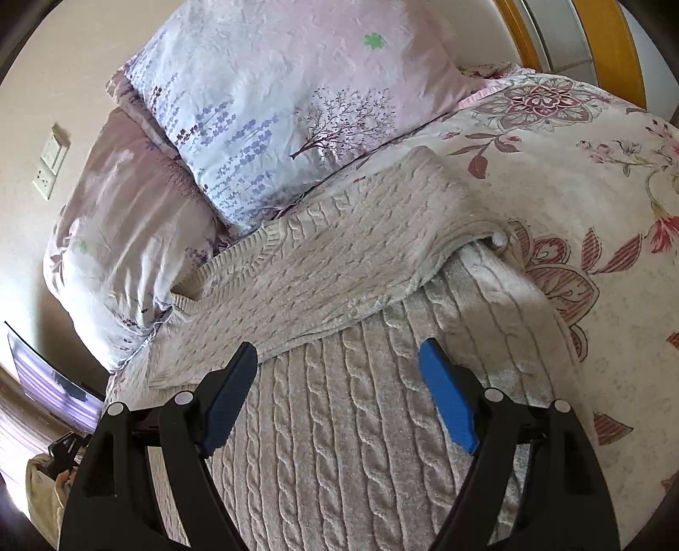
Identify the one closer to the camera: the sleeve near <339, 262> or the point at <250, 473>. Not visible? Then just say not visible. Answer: point at <250, 473>
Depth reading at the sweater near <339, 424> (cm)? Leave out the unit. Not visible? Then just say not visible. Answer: 11.9
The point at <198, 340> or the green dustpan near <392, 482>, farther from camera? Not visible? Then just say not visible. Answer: not visible
